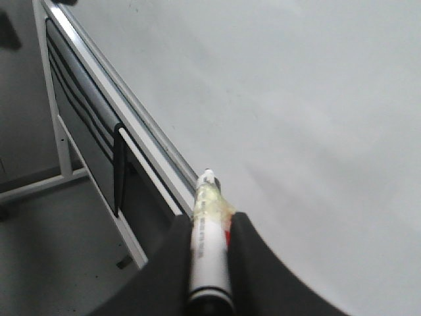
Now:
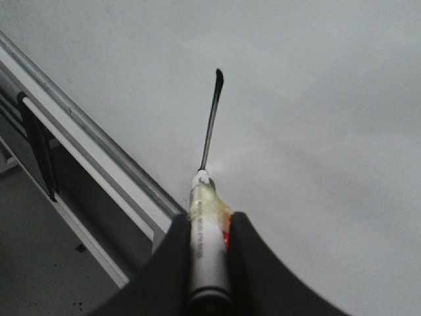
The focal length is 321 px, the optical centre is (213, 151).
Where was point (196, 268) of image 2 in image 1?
moved
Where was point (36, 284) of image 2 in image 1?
[77, 292]
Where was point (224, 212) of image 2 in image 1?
moved
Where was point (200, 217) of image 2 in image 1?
moved
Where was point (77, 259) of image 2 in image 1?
[116, 274]
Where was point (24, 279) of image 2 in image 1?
[66, 284]
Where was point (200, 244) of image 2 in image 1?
moved
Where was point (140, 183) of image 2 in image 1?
hidden
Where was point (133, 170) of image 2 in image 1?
hidden
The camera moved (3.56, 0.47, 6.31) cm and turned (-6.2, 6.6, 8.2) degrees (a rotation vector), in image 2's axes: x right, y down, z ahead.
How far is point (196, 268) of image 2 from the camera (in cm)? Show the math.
Same point in image 1: it moved, so can't triangulate
Estimated depth: about 8.9 cm
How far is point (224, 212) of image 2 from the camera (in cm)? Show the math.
Same point in image 1: it moved, so can't triangulate
Estimated depth: about 13.7 cm
